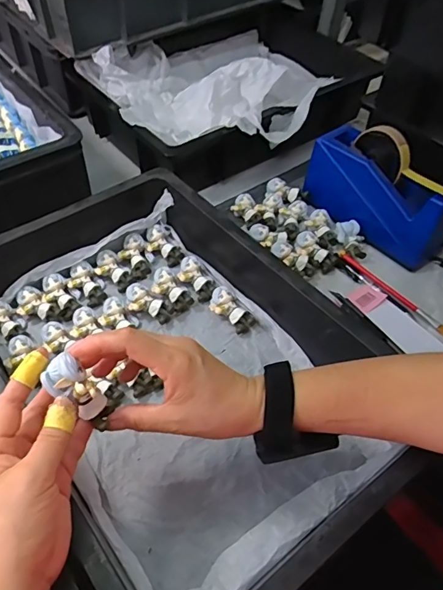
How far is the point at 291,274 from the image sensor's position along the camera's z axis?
0.471m

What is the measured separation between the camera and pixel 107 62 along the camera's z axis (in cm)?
70.1

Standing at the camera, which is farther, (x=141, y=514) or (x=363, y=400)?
(x=141, y=514)

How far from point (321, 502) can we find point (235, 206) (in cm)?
42.7

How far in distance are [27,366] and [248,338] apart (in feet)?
0.939

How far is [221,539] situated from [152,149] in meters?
0.519

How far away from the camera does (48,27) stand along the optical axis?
0.719 metres

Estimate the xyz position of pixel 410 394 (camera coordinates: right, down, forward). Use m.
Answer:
(0.135, 0.072, 0.318)

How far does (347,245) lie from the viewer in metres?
0.620

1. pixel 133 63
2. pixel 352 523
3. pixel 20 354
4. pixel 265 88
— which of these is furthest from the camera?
pixel 133 63

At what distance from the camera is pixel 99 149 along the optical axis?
769mm

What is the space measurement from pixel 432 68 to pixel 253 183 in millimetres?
289

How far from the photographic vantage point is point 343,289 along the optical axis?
1.934 feet

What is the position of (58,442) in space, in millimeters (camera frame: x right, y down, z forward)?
(-103, 93, 263)

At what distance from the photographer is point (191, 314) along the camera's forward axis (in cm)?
54.5

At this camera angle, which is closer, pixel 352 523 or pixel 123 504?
pixel 352 523

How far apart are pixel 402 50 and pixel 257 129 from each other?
0.647 feet

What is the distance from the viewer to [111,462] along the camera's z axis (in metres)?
0.411

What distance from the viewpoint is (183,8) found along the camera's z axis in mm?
760

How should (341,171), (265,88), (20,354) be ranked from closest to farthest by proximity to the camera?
(20,354)
(341,171)
(265,88)

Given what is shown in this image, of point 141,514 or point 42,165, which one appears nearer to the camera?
point 141,514

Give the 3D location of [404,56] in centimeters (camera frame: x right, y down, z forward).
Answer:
(22.6, -29.3, 60.0)

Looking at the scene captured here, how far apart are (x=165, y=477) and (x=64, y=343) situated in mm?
186
